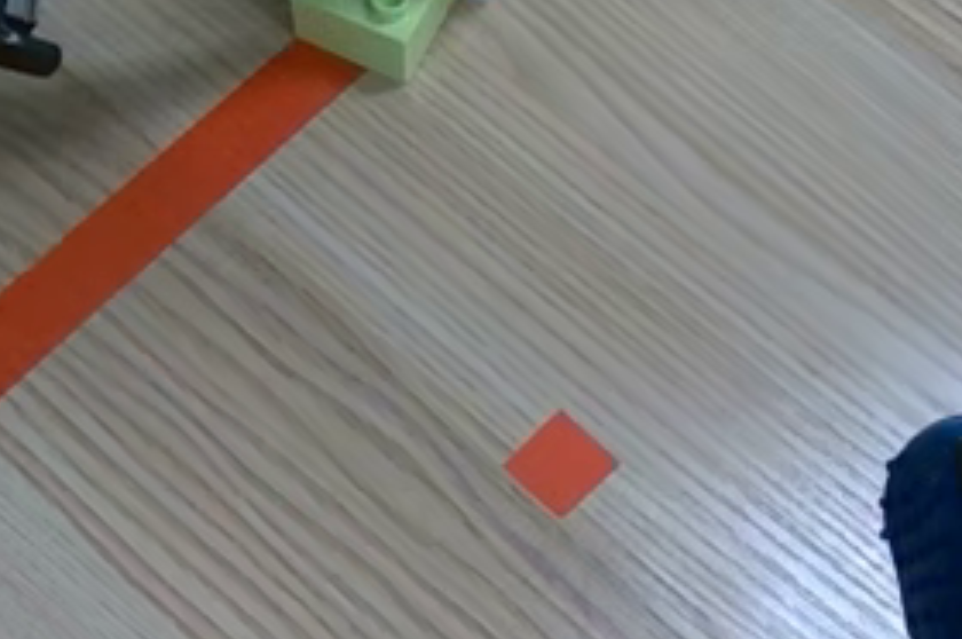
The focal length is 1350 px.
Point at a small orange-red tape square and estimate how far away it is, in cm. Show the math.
Position in the image: (558, 468)
Edges: (532, 436), (590, 494)
Size in pixels = √((590 − 532)² + (494 − 436)²) = 82 px
True size ≈ 1.9 cm
Depth = focal length × true size ÷ size in pixels = 1350 × 1.9 ÷ 82 = 31.3 cm
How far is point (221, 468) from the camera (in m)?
0.307
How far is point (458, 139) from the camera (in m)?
0.340
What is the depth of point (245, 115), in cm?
33.7
